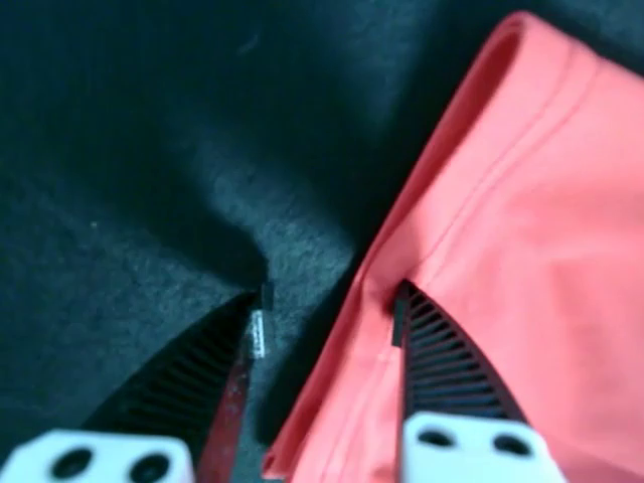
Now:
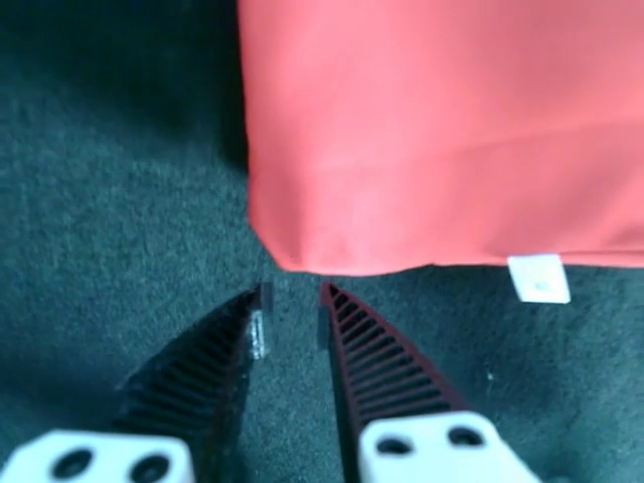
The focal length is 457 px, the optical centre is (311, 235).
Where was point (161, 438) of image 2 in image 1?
on the gripper
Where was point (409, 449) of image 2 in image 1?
on the gripper
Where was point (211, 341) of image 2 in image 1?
on the gripper
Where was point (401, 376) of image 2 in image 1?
on the gripper
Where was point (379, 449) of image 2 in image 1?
on the gripper
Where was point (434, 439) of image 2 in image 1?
on the gripper
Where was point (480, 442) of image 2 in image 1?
on the gripper
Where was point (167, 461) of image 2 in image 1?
on the gripper
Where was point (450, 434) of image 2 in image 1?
on the gripper
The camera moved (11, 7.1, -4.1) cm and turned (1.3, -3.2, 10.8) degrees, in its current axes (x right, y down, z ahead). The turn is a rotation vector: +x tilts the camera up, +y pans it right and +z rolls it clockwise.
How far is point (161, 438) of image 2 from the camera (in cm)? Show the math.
In image 1: it moves with the camera, so can't triangulate
Depth ≈ 7.7 cm
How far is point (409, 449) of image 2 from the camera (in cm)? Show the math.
In image 1: it moves with the camera, so can't triangulate
Depth ≈ 7.6 cm
